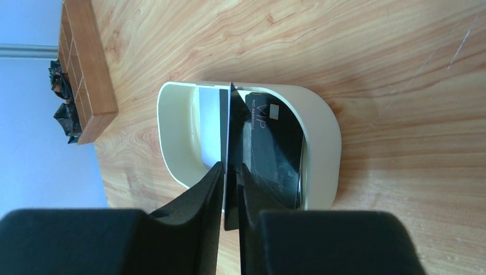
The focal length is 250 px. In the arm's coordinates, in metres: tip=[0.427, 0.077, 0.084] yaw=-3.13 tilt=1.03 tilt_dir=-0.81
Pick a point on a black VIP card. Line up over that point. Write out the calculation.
Black VIP card: at (275, 151)
Spot straight below the gripper: (285, 154)
Gap right in the image ≈ -0.009 m
Gap up in the image ≈ 0.000 m
Image right, in the arm's axes = (cos(yaw), sin(yaw)) = (cos(-3.13), sin(-3.13)) = (-1.000, -0.012)
Image up, in the arm's axes = (-sin(yaw), cos(yaw)) = (0.012, -1.000)
Move = gap right · image right + gap up · image up = -0.009 · (-1.000, -0.012) + 0.000 · (0.012, -1.000) = (0.009, 0.000) m
Goal = tip + move = (0.427, 0.077) + (0.009, 0.000) = (0.436, 0.077) m
Length of the move = √(0.009² + 0.000²) = 0.009 m
Lined up to begin with (within 0.02 m)? 0.009 < 0.02, so yes
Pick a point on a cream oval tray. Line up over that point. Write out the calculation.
Cream oval tray: at (321, 122)
Spot straight below the gripper: (285, 154)
Gap right in the image ≈ 0.037 m
Gap up in the image ≈ 0.029 m
Image right, in the arm's axes = (cos(yaw), sin(yaw)) = (cos(-3.13), sin(-3.13)) = (-1.000, -0.012)
Image up, in the arm's axes = (-sin(yaw), cos(yaw)) = (0.012, -1.000)
Move = gap right · image right + gap up · image up = 0.037 · (-1.000, -0.012) + 0.029 · (0.012, -1.000) = (-0.037, -0.029) m
Goal = tip + move = (0.427, 0.077) + (-0.037, -0.029) = (0.390, 0.048) m
Length of the move = √((-0.037)² + (-0.029)²) = 0.047 m
Lined up to begin with (within 0.02 m)? 0.047 ≥ 0.02, so no
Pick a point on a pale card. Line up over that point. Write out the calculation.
Pale card: at (208, 122)
Spot straight below the gripper: (285, 154)
Gap right in the image ≈ -0.102 m
Gap up in the image ≈ 0.012 m
Image right, in the arm's axes = (cos(yaw), sin(yaw)) = (cos(-3.13), sin(-3.13)) = (-1.000, -0.012)
Image up, in the arm's axes = (-sin(yaw), cos(yaw)) = (0.012, -1.000)
Move = gap right · image right + gap up · image up = -0.102 · (-1.000, -0.012) + 0.012 · (0.012, -1.000) = (0.102, -0.011) m
Goal = tip + move = (0.427, 0.077) + (0.102, -0.011) = (0.529, 0.066) m
Length of the move = √(0.102² + (-0.011)²) = 0.103 m
Lined up to begin with (within 0.02 m)? 0.103 ≥ 0.02, so no
